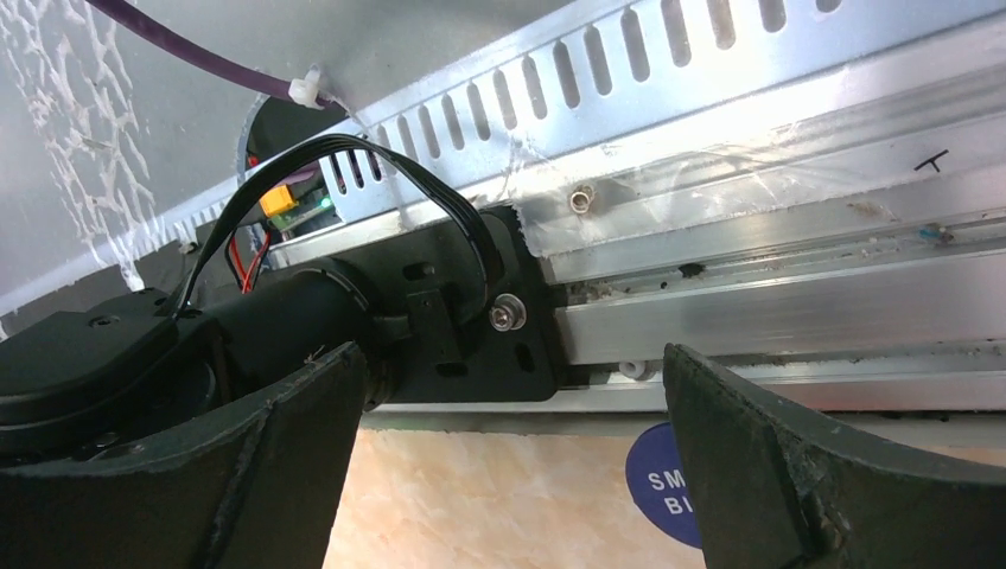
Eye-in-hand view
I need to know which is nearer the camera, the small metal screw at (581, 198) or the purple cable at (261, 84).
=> It looks like the small metal screw is nearer.
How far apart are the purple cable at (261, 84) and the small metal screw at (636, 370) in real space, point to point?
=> About 0.168 m, straight-line.
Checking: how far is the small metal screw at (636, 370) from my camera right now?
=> I'd say 0.172 m.
